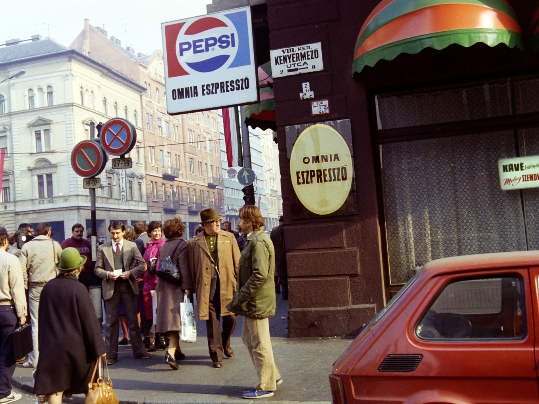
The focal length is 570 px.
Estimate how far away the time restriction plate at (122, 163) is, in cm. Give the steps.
Endpoints: (111, 163), (132, 162)
Physical size ~ 32.1 cm
Size in the image = sqrt((132 - 111)**2 + (163 - 162)**2) = 21 px
Depth = focal length * physical size / size in the image = 570 * 32.1 / 21 = 871.3 cm
